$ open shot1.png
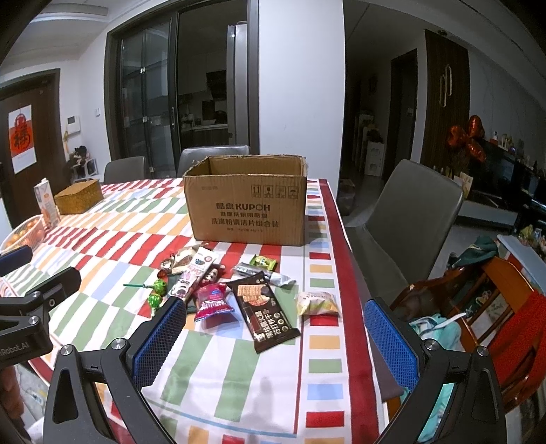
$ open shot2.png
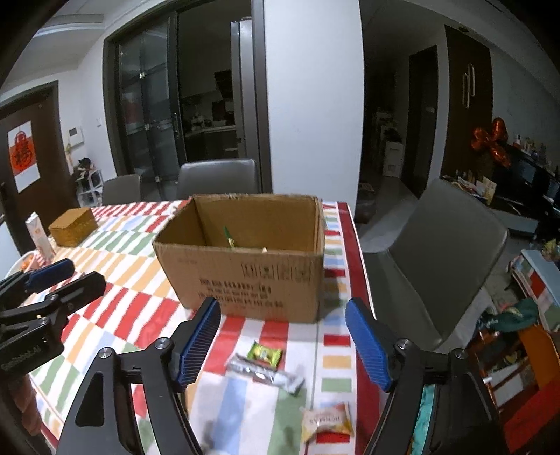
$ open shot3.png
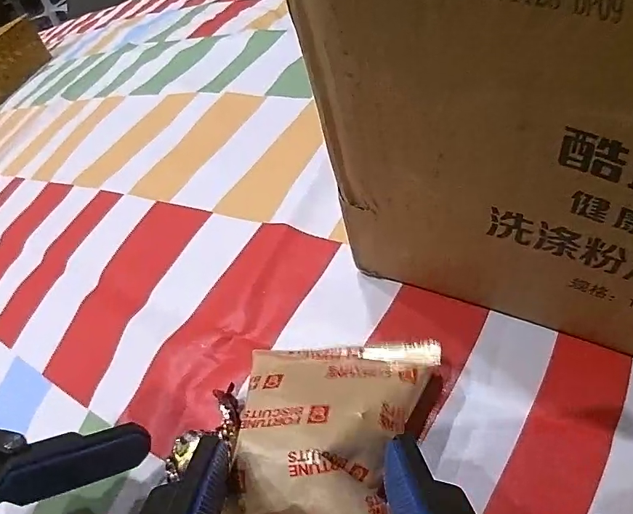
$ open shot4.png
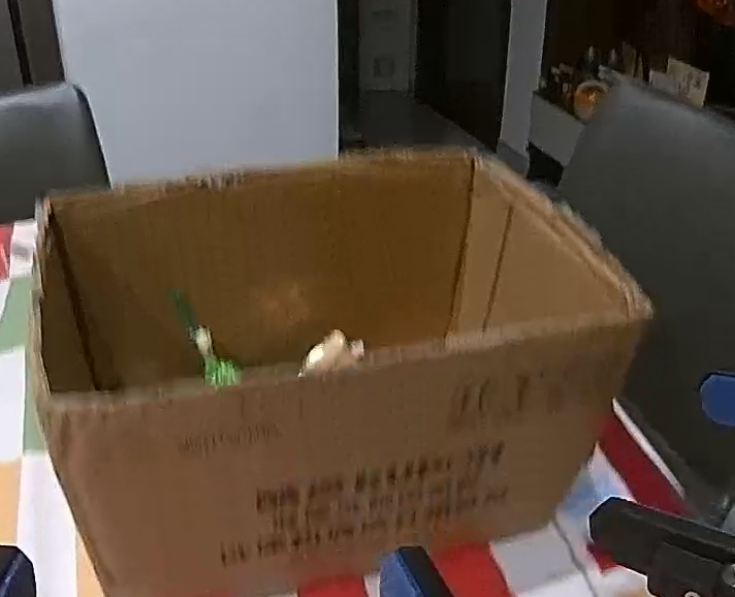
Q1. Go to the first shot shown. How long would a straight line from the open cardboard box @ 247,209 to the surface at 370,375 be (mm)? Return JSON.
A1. {"result_mm": 332}

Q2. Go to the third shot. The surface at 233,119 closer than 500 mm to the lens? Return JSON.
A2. {"result": true}

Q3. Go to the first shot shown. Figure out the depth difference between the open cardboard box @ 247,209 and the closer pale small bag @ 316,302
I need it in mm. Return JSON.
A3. {"result_mm": 122}

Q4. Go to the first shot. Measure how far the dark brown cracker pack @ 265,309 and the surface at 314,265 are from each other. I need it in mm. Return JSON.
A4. {"result_mm": 142}

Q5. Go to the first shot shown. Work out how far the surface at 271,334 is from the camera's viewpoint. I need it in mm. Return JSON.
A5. {"result_mm": 242}

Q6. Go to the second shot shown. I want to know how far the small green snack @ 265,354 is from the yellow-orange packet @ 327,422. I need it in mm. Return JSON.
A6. {"result_mm": 129}

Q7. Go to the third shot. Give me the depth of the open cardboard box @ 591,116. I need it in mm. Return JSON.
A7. {"result_mm": 81}

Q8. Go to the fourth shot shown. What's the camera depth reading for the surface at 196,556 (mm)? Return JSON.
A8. {"result_mm": 228}

